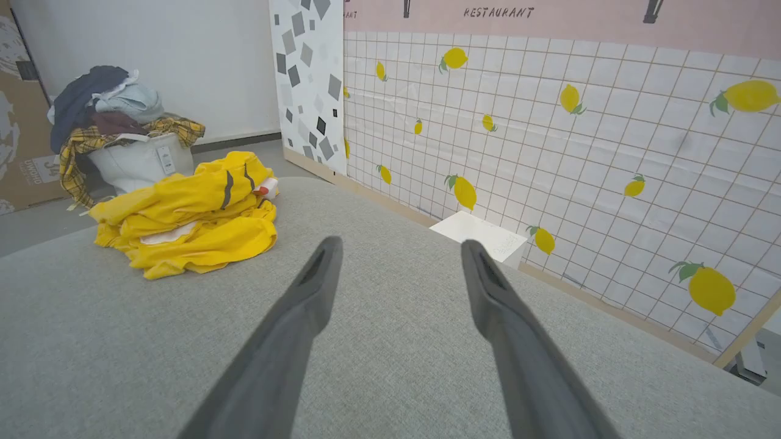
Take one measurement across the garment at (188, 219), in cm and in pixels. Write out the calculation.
True size ~ 10.8 cm
Endpoints: (171, 175), (208, 270)
Size in pixels = sqrt((208 - 171)**2 + (270 - 175)**2) = 102 px
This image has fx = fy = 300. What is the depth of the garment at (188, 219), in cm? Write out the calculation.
Distance = focal length * true size / size in pixels = 300 * 10.8 / 102 = 31.8 cm
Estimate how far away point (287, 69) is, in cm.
132.5
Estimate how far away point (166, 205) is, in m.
0.31
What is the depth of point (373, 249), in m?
0.35
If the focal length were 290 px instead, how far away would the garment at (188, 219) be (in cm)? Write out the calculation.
Distance = focal length * true size / size in pixels = 290 * 10.8 / 102 = 30.7 cm
